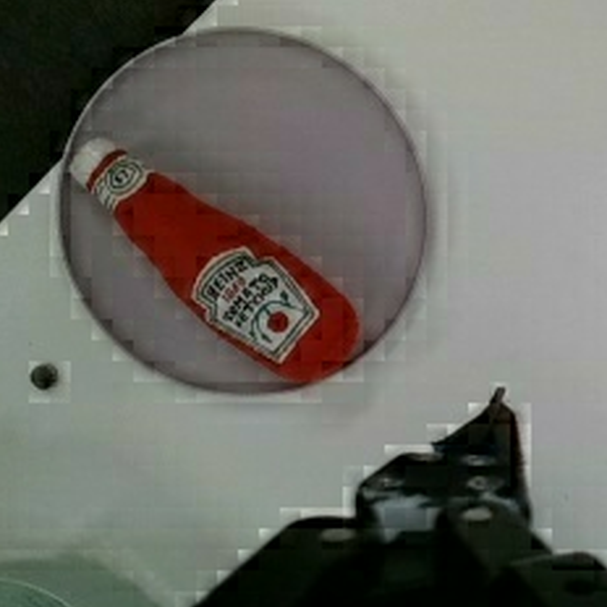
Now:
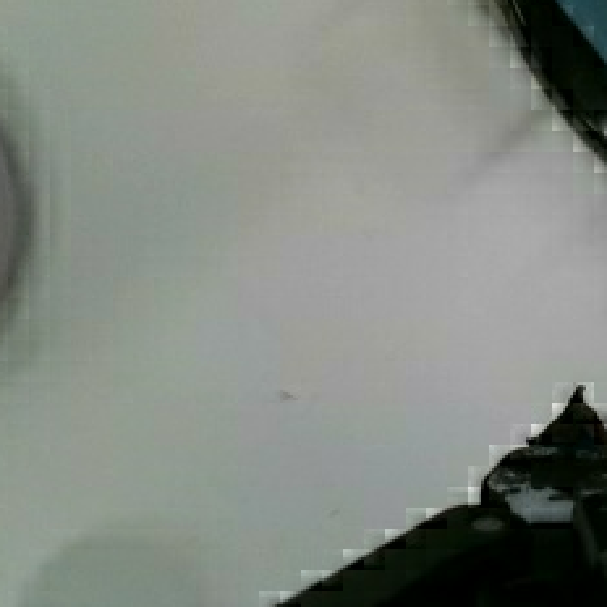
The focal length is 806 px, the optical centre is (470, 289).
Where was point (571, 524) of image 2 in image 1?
on the gripper
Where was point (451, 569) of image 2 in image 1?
on the gripper
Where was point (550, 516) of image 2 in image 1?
on the gripper
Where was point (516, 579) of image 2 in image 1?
on the gripper
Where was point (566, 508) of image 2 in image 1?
on the gripper
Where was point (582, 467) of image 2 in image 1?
on the gripper
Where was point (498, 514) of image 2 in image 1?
on the gripper
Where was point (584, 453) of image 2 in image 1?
on the gripper
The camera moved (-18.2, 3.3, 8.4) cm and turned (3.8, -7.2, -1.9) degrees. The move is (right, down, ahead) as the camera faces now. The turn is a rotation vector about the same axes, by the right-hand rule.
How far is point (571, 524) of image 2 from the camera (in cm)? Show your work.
Same point in image 1: it moves with the camera, so can't triangulate
Depth ≈ 10.7 cm
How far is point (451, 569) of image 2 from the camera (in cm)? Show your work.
Same point in image 1: it moves with the camera, so can't triangulate
Depth ≈ 9.5 cm
